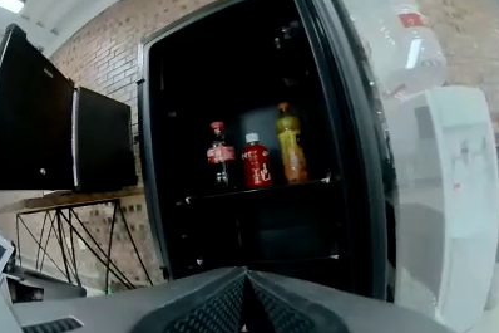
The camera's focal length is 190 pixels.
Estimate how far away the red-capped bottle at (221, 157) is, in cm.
43.6
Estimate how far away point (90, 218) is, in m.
1.22
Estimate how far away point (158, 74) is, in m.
0.36
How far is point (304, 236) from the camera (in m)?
0.57
